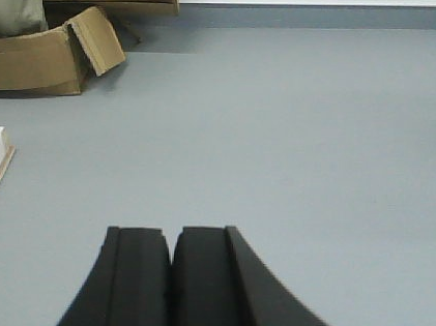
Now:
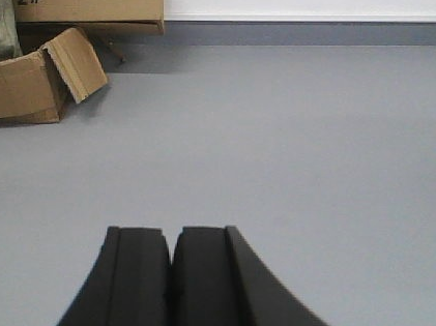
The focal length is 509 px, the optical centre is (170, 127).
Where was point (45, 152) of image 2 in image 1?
[68, 120]
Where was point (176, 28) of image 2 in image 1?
[191, 10]
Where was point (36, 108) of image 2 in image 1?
[60, 80]
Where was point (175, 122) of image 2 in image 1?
[188, 95]
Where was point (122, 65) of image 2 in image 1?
[139, 45]
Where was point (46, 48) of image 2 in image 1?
[70, 23]
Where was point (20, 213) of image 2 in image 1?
[46, 171]
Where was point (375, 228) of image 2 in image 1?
[372, 188]
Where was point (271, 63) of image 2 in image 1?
[280, 44]
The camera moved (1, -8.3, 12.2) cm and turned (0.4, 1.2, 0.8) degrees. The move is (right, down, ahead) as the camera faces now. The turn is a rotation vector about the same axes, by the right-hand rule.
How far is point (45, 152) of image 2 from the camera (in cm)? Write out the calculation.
Match in image 1: (68, 120)
Lens distortion: small
With the camera's turn undone = (68, 120) rotated by (-0.4, -1.2, -0.8) degrees = (57, 125)
Disparity in y = 125 - 152 = -27 px
Pixels from centre = 125 - 127 = -2 px
Depth = (focal length · move down - pixels from centre · move ahead) / disparity = (509 · (-8.3) - (-2) · 12.2) / (-27) = (-4224.7 - (-24.4)) / (-27) = -4200.3 / (-27) = 155.6 cm
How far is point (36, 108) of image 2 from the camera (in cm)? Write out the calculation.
Match in image 1: (60, 80)
Lens distortion: small
With the camera's turn undone = (60, 80) rotated by (-0.4, -1.2, -0.8) degrees = (48, 85)
Disparity in y = 85 - 108 = -23 px
Pixels from centre = 85 - 127 = -42 px
Depth = (focal length · move down - pixels from centre · move ahead) / disparity = (509 · (-8.3) - (-42) · 12.2) / (-23) = (-4224.7 - (-512.4)) / (-23) = -3712.3 / (-23) = 161.4 cm
